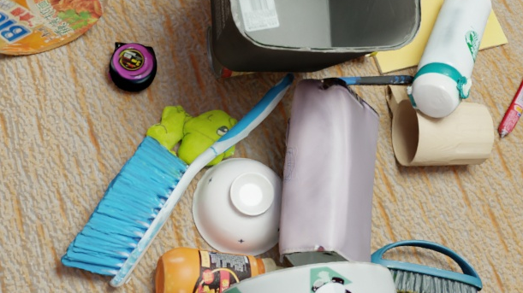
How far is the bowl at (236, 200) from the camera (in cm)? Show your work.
Edges: (236, 157), (236, 254)
Actual span parallel to the image plane ≈ 11.1 cm
Span in the image = 254 − 157 = 97 px
Focal length ≈ 790 px
Depth = focal length × actual span / span in the image = 790 × 11.1 / 97 = 90.4 cm
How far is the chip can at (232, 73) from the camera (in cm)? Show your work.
Edges: (207, 28), (367, 55)
Actual span parallel to the image plane ≈ 20.7 cm
Span in the image = √((367 − 207)² + (55 − 28)²) = 162 px
Depth = focal length × actual span / span in the image = 790 × 20.7 / 162 = 100.9 cm
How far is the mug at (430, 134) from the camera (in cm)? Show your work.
Edges: (391, 126), (494, 126)
Actual span parallel to the image plane ≈ 13.2 cm
Span in the image = 494 − 391 = 103 px
Depth = focal length × actual span / span in the image = 790 × 13.2 / 103 = 101.2 cm
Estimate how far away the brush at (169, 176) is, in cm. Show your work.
Edges: (291, 73), (111, 283)
Actual span parallel to the image plane ≈ 31.1 cm
Span in the image = √((291 − 111)² + (283 − 73)²) = 277 px
Depth = focal length × actual span / span in the image = 790 × 31.1 / 277 = 88.7 cm
